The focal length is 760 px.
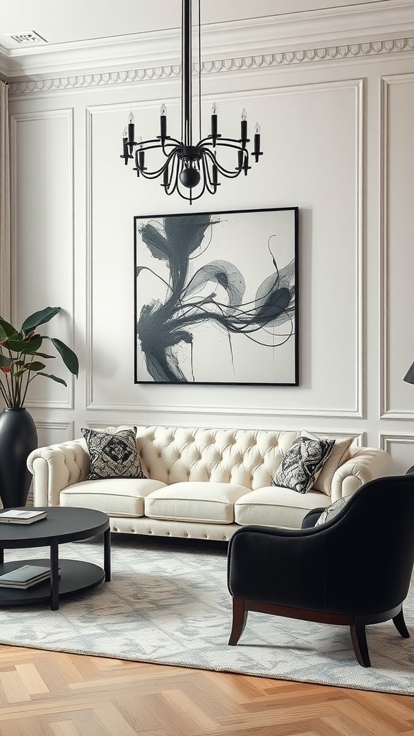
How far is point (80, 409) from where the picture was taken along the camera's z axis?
6.18m

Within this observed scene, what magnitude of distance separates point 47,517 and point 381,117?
11.5ft

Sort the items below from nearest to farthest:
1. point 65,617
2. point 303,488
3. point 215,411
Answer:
point 65,617, point 303,488, point 215,411

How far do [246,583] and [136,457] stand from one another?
2261 mm

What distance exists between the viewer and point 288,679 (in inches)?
118

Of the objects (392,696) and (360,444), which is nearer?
(392,696)

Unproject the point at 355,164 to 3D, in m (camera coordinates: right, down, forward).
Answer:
(1.05, -1.44, 5.41)

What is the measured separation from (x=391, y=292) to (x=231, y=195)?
54.8 inches

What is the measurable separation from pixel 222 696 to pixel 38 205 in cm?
454

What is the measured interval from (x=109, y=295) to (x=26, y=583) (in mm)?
2730

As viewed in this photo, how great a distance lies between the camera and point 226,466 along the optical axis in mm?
5273

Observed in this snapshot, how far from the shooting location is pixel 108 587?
13.7 ft

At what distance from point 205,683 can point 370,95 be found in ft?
13.5

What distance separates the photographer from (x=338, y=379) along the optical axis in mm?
5461

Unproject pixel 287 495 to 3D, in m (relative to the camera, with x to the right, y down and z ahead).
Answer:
(0.50, 0.79, 4.71)

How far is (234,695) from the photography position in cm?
286

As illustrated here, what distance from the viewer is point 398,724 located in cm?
263

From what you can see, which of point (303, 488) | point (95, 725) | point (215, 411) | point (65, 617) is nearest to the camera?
point (95, 725)

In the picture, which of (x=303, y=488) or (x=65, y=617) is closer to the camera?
(x=65, y=617)

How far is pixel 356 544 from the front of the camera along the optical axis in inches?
121

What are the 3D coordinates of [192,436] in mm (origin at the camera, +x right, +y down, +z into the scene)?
(-106, 494, 5492)

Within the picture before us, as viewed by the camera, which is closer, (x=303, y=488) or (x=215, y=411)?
(x=303, y=488)
